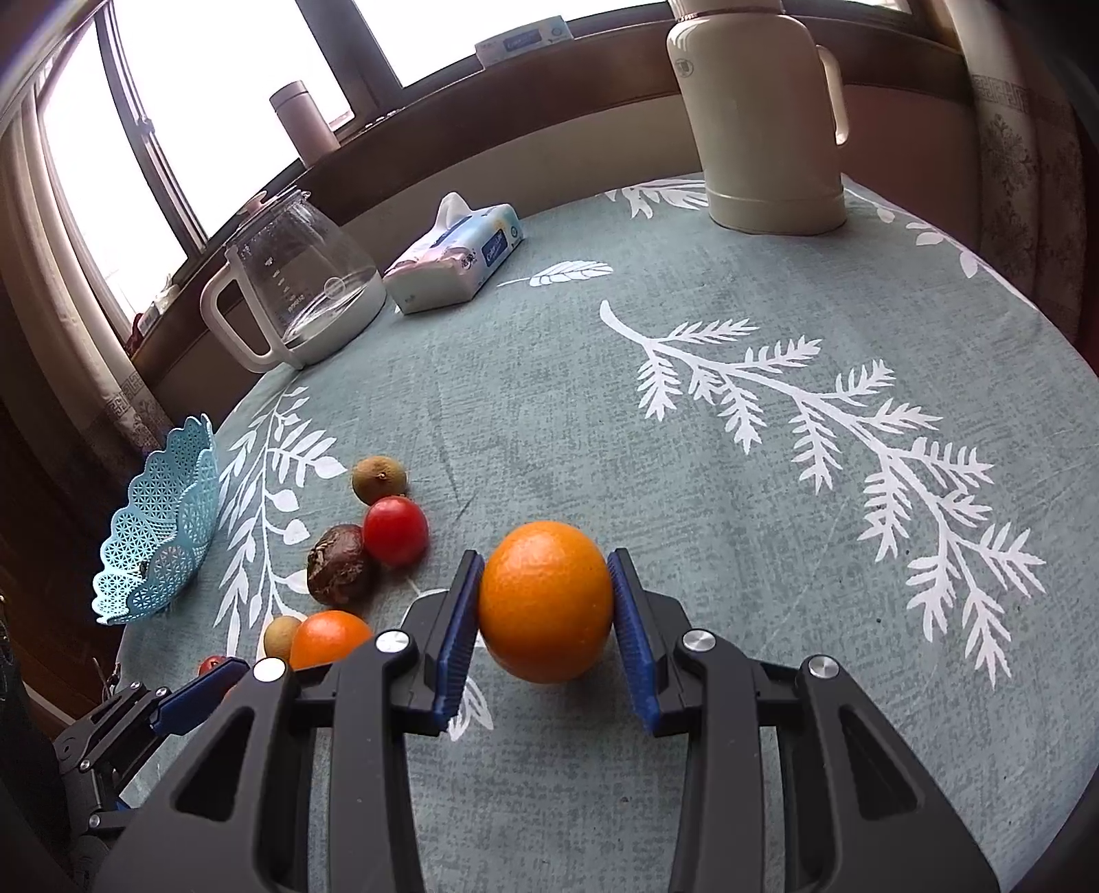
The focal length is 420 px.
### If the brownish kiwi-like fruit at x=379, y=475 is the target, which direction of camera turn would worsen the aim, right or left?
right

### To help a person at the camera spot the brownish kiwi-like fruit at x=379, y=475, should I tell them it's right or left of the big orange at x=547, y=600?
left

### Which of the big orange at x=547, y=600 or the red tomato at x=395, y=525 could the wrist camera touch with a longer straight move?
the red tomato

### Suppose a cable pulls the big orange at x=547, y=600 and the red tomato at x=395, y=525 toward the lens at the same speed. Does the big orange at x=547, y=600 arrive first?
yes

